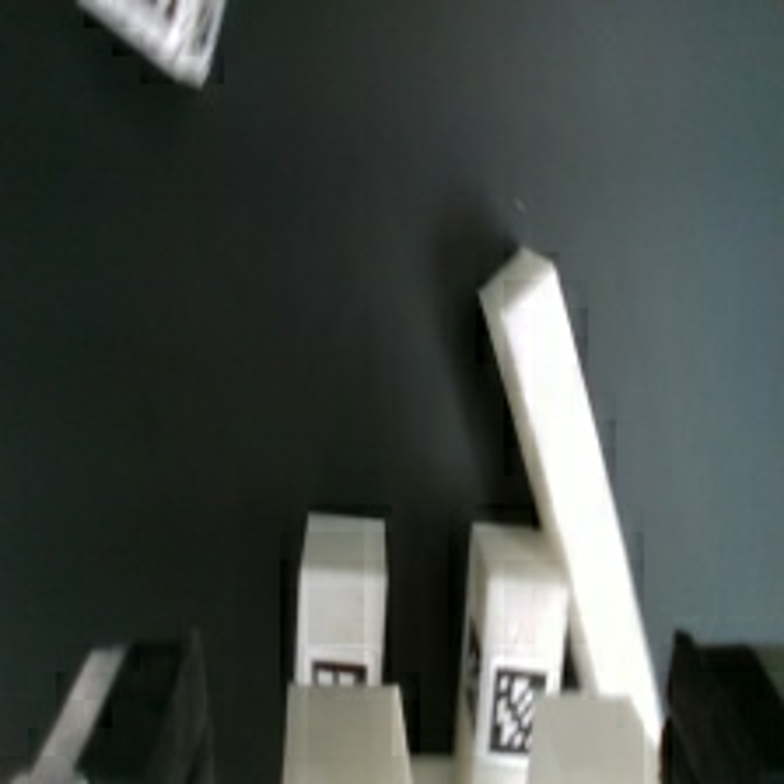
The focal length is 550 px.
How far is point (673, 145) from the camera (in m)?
0.219
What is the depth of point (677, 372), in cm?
23.2
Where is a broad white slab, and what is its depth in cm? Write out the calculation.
Position in the image: (341, 617)
Endpoints: (298, 599), (382, 602)
Span in pixels = sqrt((382 - 298)^2 + (602 - 599)^2) = 84 px
Actual span ≈ 3.0 cm
Distance = focal length * actual span / span in pixels = 550 * 3.0 / 84 = 19.6 cm
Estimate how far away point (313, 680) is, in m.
0.198
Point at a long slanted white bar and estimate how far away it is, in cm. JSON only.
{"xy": [523, 306], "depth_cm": 18.9}
